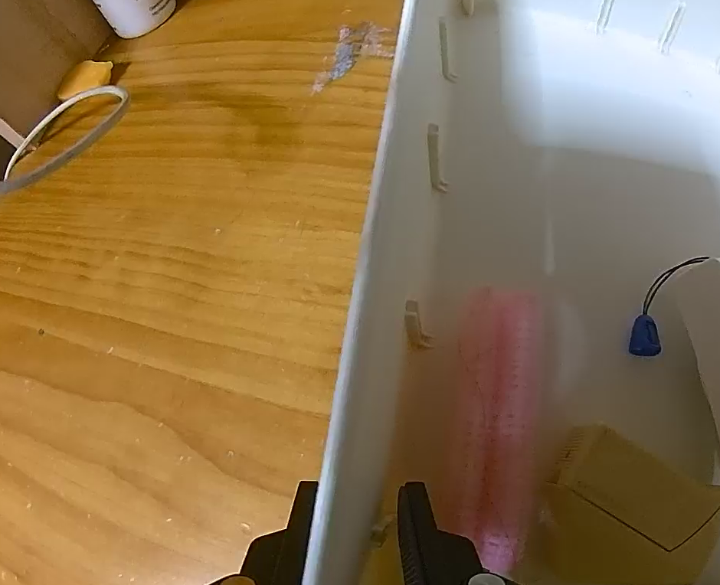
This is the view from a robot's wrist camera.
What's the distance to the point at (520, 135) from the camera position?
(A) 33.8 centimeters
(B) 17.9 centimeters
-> (B)
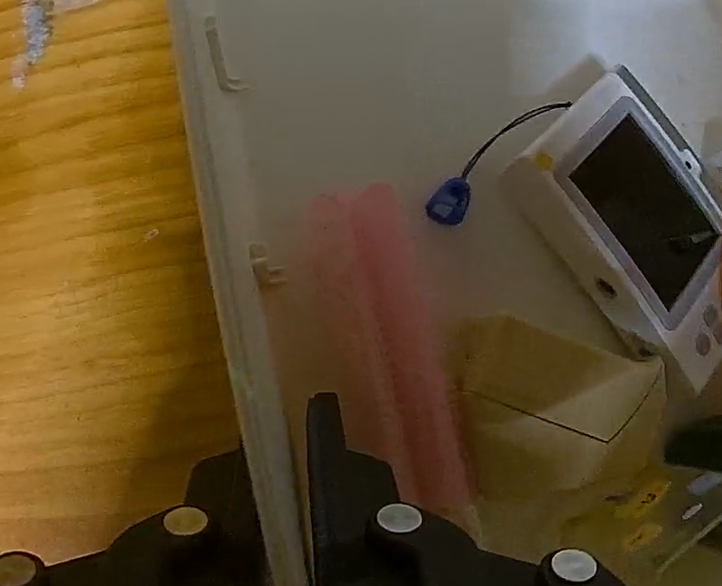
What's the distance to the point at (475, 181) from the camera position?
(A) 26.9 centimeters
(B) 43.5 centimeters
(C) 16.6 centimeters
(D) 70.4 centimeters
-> (C)
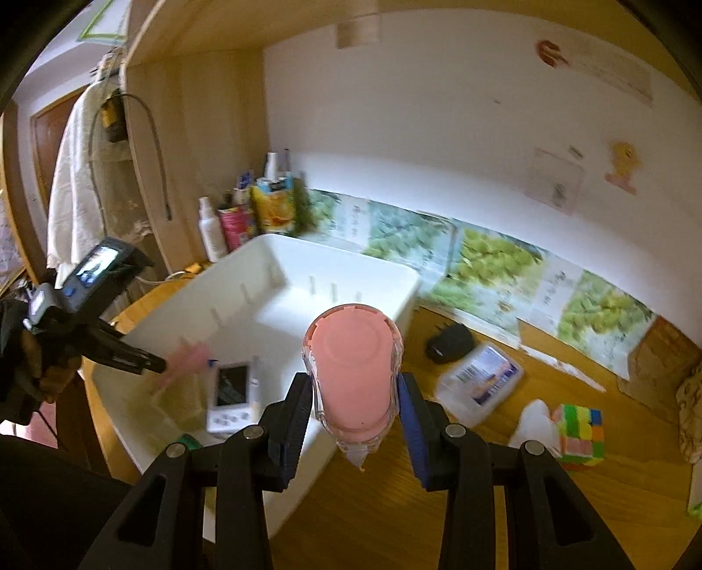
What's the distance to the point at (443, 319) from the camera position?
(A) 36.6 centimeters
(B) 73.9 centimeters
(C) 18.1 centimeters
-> (A)
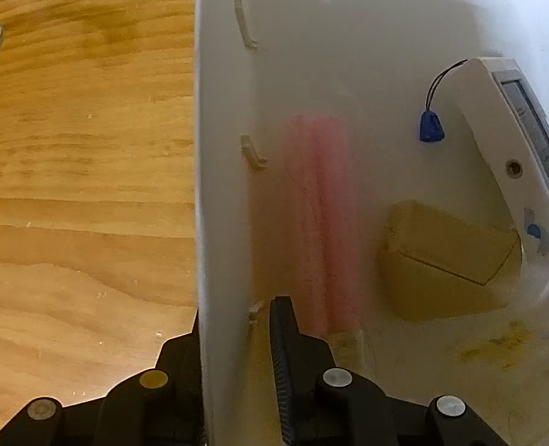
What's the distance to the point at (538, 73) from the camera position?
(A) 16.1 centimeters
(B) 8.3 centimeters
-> (A)
